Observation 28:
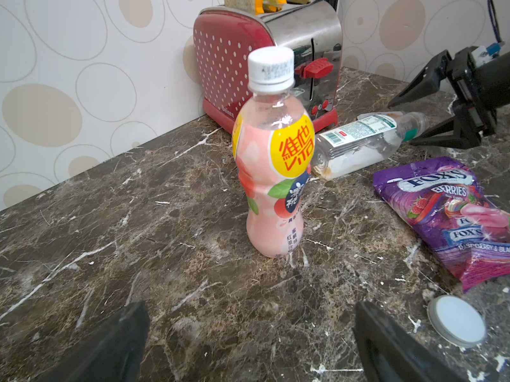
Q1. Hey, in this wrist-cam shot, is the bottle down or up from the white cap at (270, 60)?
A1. Down.

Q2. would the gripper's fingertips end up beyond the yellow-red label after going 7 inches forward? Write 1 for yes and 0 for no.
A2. 1

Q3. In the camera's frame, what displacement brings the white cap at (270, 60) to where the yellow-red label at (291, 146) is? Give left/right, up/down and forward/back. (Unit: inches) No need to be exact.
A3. 1 inch to the right, 2 inches down and 1 inch forward.

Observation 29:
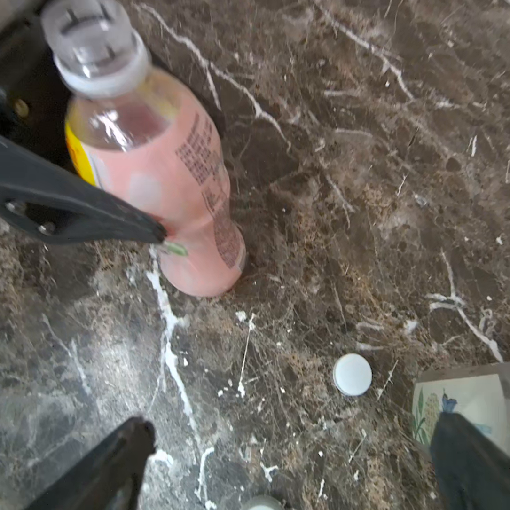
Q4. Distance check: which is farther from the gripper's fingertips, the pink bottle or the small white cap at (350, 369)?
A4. The small white cap.

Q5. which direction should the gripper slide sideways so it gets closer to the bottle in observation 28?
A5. Right.

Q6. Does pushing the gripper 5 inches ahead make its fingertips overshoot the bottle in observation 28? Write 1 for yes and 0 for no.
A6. 1

